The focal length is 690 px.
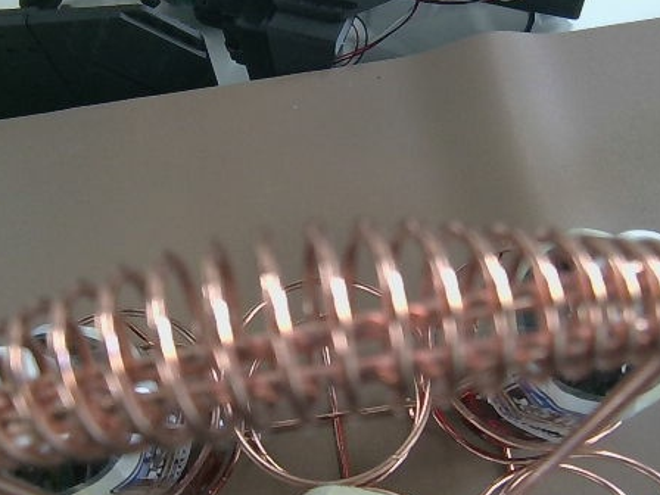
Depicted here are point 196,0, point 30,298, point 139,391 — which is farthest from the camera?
point 196,0

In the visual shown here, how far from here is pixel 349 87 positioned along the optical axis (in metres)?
0.466

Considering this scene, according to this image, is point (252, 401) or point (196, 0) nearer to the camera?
point (252, 401)

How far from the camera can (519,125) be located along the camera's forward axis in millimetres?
448

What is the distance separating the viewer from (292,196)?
437mm

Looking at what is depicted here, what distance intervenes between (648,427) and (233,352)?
0.370 metres

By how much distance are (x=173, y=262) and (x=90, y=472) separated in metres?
0.228

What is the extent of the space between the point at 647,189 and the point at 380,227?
0.165m

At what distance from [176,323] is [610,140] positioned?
0.963ft

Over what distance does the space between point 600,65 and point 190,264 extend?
298 mm

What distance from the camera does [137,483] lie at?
0.725 ft

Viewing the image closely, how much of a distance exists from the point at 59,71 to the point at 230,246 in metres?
0.184

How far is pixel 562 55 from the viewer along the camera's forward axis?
1.532 ft

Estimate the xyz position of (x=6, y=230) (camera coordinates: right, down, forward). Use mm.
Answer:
(-208, -11, 436)

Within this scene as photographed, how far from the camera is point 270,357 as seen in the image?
0.068m

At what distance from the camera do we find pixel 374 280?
41.1 centimetres

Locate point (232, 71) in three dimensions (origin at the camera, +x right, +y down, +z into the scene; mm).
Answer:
(-81, -146, 574)

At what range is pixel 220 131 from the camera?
45.7 cm

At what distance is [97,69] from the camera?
0.481 meters

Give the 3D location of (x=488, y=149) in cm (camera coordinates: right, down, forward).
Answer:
(10.1, -6.2, 44.3)

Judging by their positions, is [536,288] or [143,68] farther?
[143,68]

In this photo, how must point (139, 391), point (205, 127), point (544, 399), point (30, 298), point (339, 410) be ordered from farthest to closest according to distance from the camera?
point (205, 127), point (30, 298), point (339, 410), point (544, 399), point (139, 391)

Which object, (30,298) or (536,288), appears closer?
(536,288)
